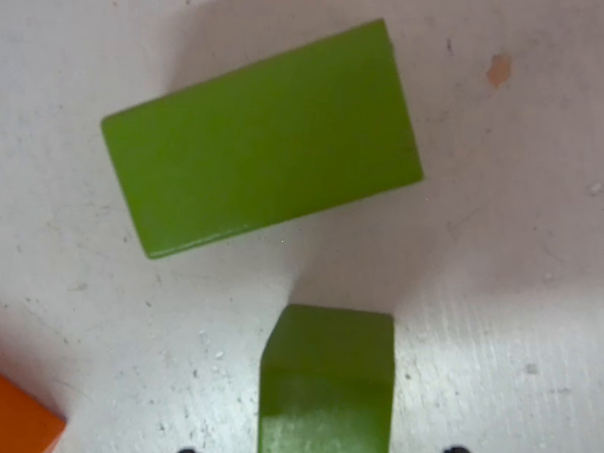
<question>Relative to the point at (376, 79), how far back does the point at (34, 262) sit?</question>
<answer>~55 mm</answer>
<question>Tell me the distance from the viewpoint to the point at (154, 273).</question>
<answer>~139 mm</answer>
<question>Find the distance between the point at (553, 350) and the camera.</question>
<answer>~127 mm</answer>
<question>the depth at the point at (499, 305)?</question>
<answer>~127 mm</answer>
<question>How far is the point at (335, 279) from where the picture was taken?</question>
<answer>~132 mm</answer>
